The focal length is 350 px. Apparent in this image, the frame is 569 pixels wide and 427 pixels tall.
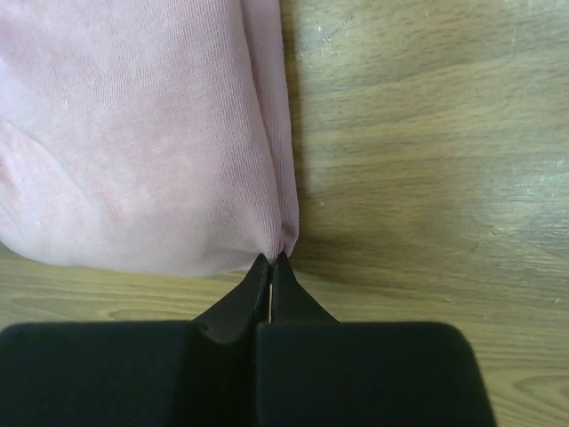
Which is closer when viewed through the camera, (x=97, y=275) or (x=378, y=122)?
(x=378, y=122)

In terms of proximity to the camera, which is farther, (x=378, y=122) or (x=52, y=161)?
(x=52, y=161)

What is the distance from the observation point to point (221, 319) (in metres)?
0.081

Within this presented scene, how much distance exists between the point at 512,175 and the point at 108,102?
0.138 m

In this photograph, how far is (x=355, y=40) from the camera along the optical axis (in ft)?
0.355

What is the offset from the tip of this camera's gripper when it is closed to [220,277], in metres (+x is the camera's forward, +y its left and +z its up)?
(0.022, 0.026, -0.011)

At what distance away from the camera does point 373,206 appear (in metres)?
0.128

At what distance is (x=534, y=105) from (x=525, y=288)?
6.3 centimetres

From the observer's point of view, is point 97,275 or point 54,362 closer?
point 54,362

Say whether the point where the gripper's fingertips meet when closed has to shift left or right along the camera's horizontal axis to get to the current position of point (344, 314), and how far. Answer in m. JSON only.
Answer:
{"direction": "right", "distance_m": 0.031}

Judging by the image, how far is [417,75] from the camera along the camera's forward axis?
0.106m

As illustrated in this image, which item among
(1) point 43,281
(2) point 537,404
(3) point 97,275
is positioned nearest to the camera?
(2) point 537,404

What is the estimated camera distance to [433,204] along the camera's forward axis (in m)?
0.120

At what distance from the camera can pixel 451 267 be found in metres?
0.127

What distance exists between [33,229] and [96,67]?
91mm

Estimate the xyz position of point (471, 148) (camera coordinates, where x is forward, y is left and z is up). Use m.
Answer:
(0.109, -0.058, 0.021)

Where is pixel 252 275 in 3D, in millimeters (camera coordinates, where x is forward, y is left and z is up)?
(118, 11, -20)

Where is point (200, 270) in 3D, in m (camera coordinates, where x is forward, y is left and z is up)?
(0.151, 0.037, -0.024)

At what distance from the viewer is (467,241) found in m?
0.122

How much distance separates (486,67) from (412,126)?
2.6cm

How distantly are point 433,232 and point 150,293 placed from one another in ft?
0.494

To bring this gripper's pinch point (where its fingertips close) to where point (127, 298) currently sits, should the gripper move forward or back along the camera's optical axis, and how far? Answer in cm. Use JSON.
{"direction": "forward", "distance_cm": 5.4}

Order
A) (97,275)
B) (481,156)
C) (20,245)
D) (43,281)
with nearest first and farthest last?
(481,156), (20,245), (97,275), (43,281)

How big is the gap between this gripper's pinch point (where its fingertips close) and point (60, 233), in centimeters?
9.8

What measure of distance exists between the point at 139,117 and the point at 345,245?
0.090 metres

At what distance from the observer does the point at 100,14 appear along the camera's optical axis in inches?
4.51

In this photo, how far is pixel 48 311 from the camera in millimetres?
242
